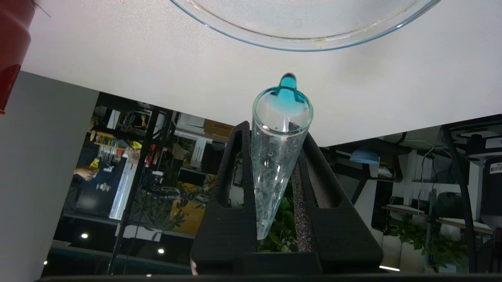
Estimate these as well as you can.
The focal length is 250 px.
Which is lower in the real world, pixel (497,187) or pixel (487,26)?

pixel (487,26)

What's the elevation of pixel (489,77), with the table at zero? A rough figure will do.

~0 cm

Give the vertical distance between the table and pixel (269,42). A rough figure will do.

~4 cm

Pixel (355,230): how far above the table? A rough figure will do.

~10 cm

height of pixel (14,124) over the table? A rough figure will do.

~10 cm

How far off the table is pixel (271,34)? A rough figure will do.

~4 cm

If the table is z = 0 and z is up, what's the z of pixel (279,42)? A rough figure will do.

~4 cm

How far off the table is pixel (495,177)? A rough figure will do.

~4 cm

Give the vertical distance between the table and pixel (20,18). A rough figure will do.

~2 cm

